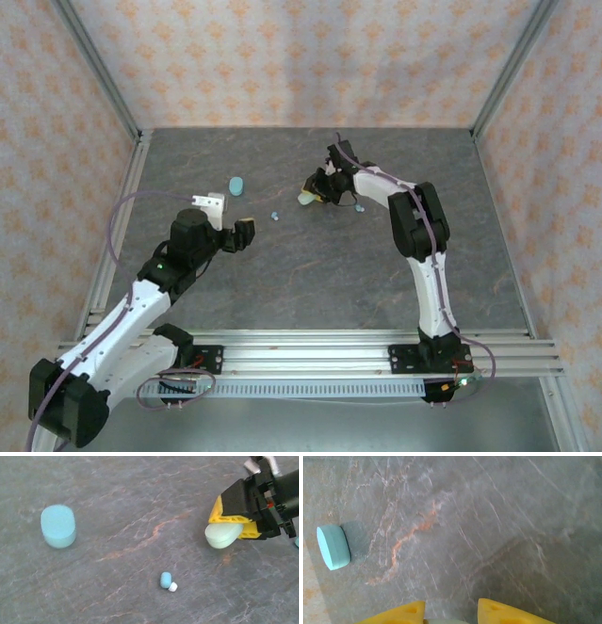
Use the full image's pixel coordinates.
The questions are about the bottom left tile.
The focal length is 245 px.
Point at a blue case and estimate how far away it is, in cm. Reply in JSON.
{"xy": [58, 525], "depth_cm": 30.6}
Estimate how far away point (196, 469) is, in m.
0.480
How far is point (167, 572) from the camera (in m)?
0.315
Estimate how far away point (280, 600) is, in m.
0.343
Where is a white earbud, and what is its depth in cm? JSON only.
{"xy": [172, 587], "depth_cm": 30.9}
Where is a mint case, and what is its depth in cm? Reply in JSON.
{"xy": [222, 536], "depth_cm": 34.6}
